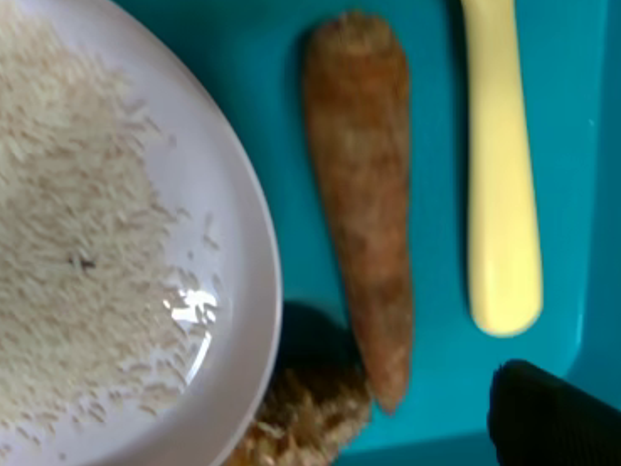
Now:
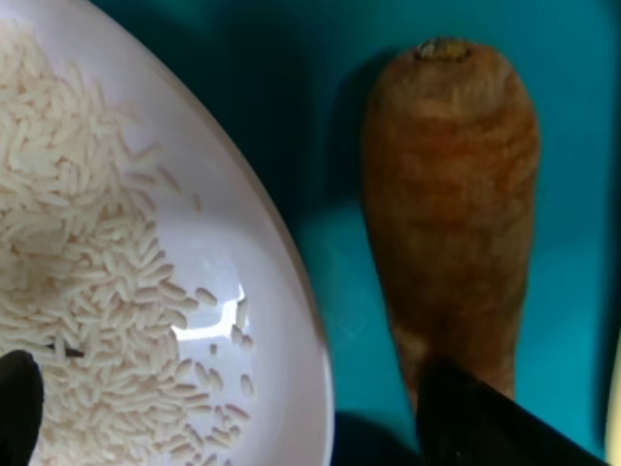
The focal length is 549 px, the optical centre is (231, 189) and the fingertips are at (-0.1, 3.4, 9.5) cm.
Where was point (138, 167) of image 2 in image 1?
[131, 118]
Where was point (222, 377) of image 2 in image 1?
[198, 279]
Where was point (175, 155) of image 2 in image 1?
[158, 107]
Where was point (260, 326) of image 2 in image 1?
[223, 229]
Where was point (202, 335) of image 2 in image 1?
[182, 245]
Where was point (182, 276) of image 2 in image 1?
[166, 200]
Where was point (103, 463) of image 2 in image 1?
[108, 360]
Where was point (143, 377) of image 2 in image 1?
[139, 283]
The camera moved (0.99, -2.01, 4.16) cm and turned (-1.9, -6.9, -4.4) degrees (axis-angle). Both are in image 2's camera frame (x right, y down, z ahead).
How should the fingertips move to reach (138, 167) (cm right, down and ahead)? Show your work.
Same point in image 1: (131, 118)
Lens distortion: small
Corrected for the turn = (131, 118) rotated by (1.9, 6.9, 4.4) degrees = (204, 96)
Parallax in y = 96 - 167 = -71 px
Pixels from centre = 96 - 189 = -93 px
Depth = (focal length * move down - pixels from centre * move ahead) / parallax = (549 * (-2.01) - (-93) * 4.16) / (-71) = (-1103.49 - (-386.88)) / (-71) = -716.61 / (-71) = 10.1 cm
Right of the camera = (x - centre x) * depth / focal length = (138 - 231) * 10.1 / 549 = -1.7 cm
Down from the camera = (y - centre y) * depth / focal length = (167 - 189) * 10.1 / 549 = -0.4 cm
From the fingertips = (right, down, depth) - fingertips = (-1.7, -0.4, 10.1) - (-0.1, 3.4, 9.5) = (-1.6, -3.8, 0.6) cm
Between the fingers? no
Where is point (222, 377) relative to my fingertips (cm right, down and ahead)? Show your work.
Same point in image 1: (198, 279)
Lens distortion: small
Corrected for the turn = (198, 279) rotated by (1.9, 6.9, 4.4) degrees = (258, 260)
Parallax in y = 260 - 377 = -117 px
Pixels from centre = 260 - 189 = 71 px
Depth = (focal length * move down - pixels from centre * move ahead) / parallax = (549 * (-2.01) - 71 * 4.16) / (-117) = (-1103.49 - 295.36) / (-117) = -1398.85 / (-117) = 12.0 cm
Right of the camera = (x - centre x) * depth / focal length = (222 - 231) * 12.0 / 549 = -0.2 cm
Down from the camera = (y - centre y) * depth / focal length = (377 - 189) * 12.0 / 549 = 4.1 cm
From the fingertips = (right, down, depth) - fingertips = (-0.2, 4.1, 12.0) - (-0.1, 3.4, 9.5) = (-0.1, 0.7, 2.5) cm
Between the fingers? no
